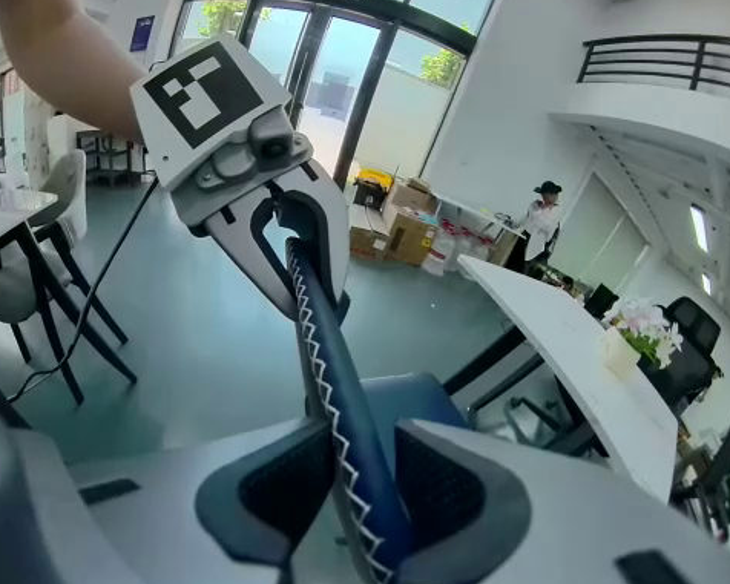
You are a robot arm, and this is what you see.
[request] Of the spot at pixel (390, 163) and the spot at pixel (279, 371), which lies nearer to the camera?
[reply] the spot at pixel (279, 371)
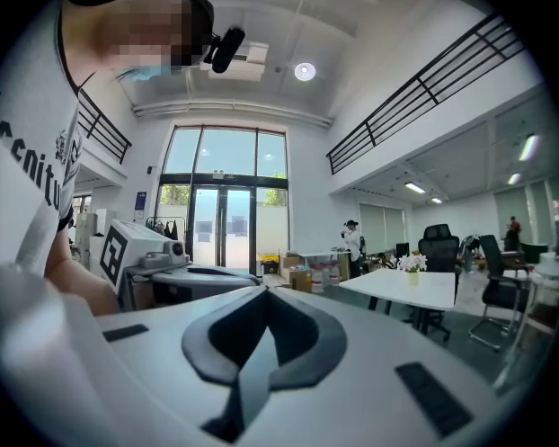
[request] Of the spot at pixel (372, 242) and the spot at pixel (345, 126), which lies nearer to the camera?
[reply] the spot at pixel (345, 126)
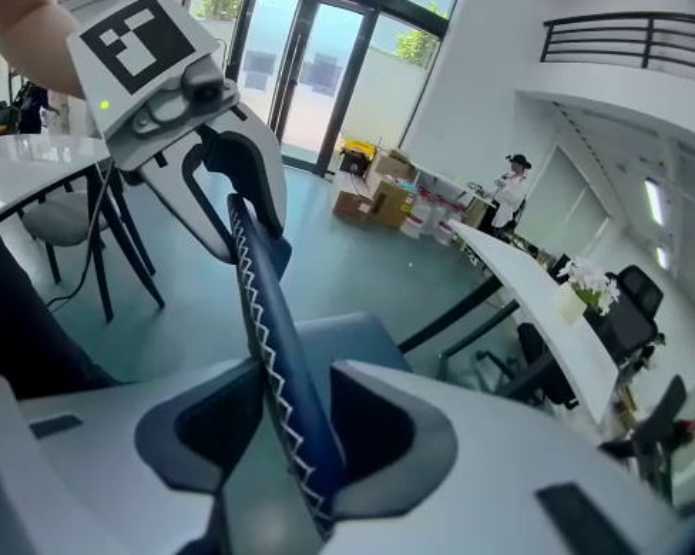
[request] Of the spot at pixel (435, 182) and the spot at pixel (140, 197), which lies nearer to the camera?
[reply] the spot at pixel (140, 197)
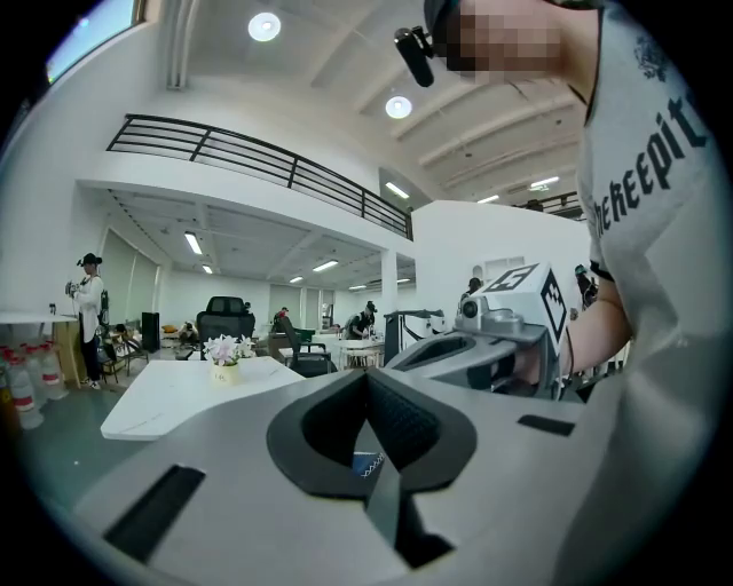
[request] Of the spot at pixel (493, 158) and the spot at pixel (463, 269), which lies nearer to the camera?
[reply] the spot at pixel (463, 269)
